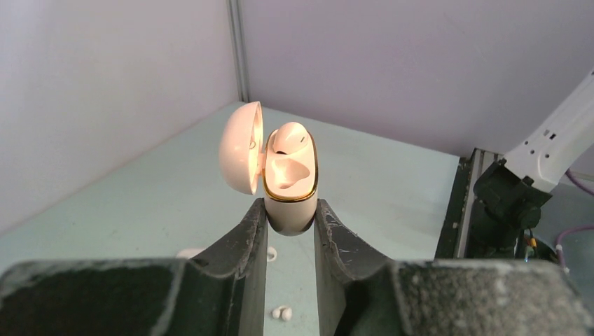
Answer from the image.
From where this photo was taken, how far away is the earbud at 291,138? Give it in inches. A rough figure will do.

5 inches.

Find the distance between the beige charging case and the camera. Give it in inches. A rough figure will do.

Roughly 5 inches from the viewpoint.

